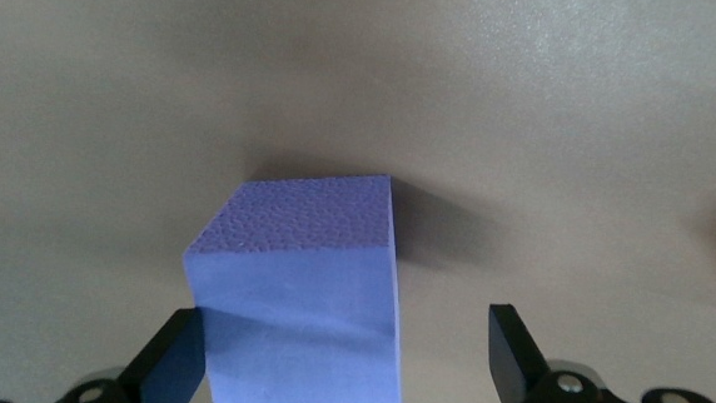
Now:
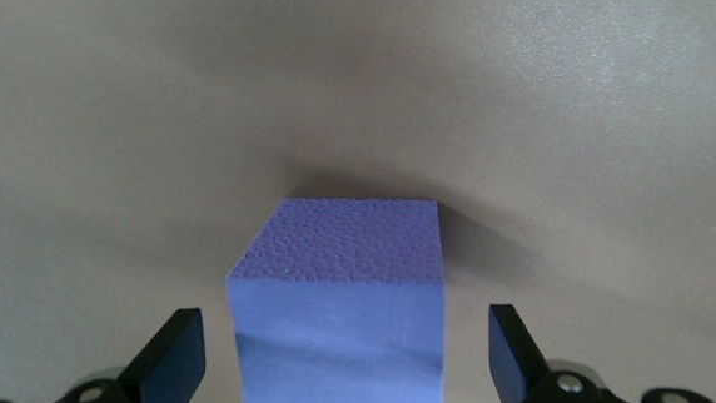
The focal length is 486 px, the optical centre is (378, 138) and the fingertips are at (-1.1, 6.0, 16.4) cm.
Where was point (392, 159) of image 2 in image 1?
[346, 139]
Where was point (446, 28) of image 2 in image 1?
[387, 8]
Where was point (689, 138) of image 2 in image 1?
[622, 102]
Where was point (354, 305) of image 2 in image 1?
[306, 272]
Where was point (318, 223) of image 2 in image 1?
[275, 201]
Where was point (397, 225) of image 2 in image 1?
[350, 199]
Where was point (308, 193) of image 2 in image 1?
[267, 176]
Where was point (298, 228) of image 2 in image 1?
[255, 207]
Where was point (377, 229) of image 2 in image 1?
[330, 203]
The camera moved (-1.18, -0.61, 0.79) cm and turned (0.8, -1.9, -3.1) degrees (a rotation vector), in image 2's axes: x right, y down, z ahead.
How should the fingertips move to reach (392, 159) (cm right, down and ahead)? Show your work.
In image 1: (346, 139)
Lens distortion: small
With the camera's turn undone = (346, 139) rotated by (-0.8, 1.9, 3.1) degrees = (362, 144)
Disparity in x = 362 - 392 = -30 px
Pixels from centre = 362 - 378 = -16 px
Depth = (focal length * move right - pixels from centre * move ahead) / disparity = (486 * (-1.18) - (-16) * 0.79) / (-30) = (-573.48 - (-12.64)) / (-30) = -560.84 / (-30) = 18.7 cm
Right of the camera = (x - centre x) * depth / focal length = (392 - 378) * 18.7 / 486 = 0.5 cm
Down from the camera = (y - centre y) * depth / focal length = (159 - 138) * 18.7 / 486 = 0.8 cm
Offset = (right, down, depth) - fingertips = (0.5, 0.8, 18.7) - (-1.1, 6.0, 16.4) = (1.6, -5.2, 2.3) cm
If I closed now, would that point be between the fingertips? no
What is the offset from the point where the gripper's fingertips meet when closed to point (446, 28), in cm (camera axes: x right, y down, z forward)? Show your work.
In image 1: (387, 8)
Lens distortion: small
With the camera's turn undone = (387, 8) rotated by (-0.8, 1.9, 3.1) degrees = (410, 16)
Disparity in x = 410 - 446 = -36 px
Pixels from centre = 410 - 378 = 32 px
Depth = (focal length * move right - pixels from centre * move ahead) / disparity = (486 * (-1.18) - 32 * 0.79) / (-36) = (-573.48 - 25.28) / (-36) = -598.76 / (-36) = 16.6 cm
Right of the camera = (x - centre x) * depth / focal length = (446 - 378) * 16.6 / 486 = 2.3 cm
Down from the camera = (y - centre y) * depth / focal length = (28 - 138) * 16.6 / 486 = -3.8 cm
Offset = (right, down, depth) - fingertips = (2.3, -3.8, 16.6) - (-1.1, 6.0, 16.4) = (3.4, -9.8, 0.2) cm
If I closed now, would that point be between the fingertips? no
